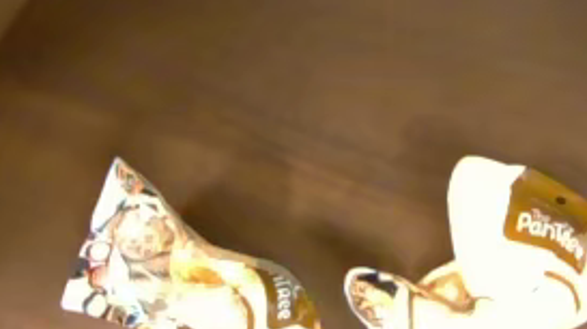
Depth-wise, which is further back, pixel 538,84 or pixel 566,323? -> Pixel 538,84.
Estimate how far from the lens pixel 267,108 is. -> 613 millimetres.
Pixel 566,267 or pixel 16,308, which one's closer? -> Pixel 566,267.
Need depth of pixel 368,252 from the camera. -> 541 millimetres.
What's the distance from my viewpoint to pixel 274,213? -> 569 millimetres.
